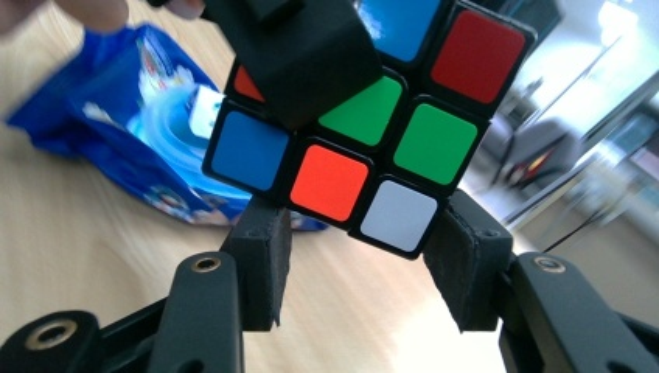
Q1. How far from the camera would you say pixel <443, 50> is, in millimeters? Roughly is fine. Say it as you would aloud.
A1. sixty-seven millimetres

Q2. So is pixel <568, 139> further from the camera than 6000 millimetres, would you say?
A2. no

Q3. I need the actual distance from pixel <645, 160> to pixel <443, 50>, not the on-screen one. I need it in millimeters. Roughly is fine. Say it as you would aloud.
A3. three thousand five hundred sixty-three millimetres

Q4. Distance, pixel <509, 296> to pixel <568, 139>, in millimeters? Roughly is fine. Say it as you would aloud.
A4. three thousand six hundred twenty-eight millimetres

Q5. How much more depth does pixel <202, 62> have than pixel <333, 92>, in millimeters? Roughly is fine. Say it as you would aloud.
A5. two hundred seventy-five millimetres

Q6. In this picture, how far from the camera is pixel <509, 296>, in millimeters? Roughly is fine. Say it as you would aloud.
A6. seventy-one millimetres

Q7. dist pixel <456, 78> to pixel <202, 62>, in millimeters? Roughly is fine. Say it as you would aloud.
A7. three hundred twenty-nine millimetres

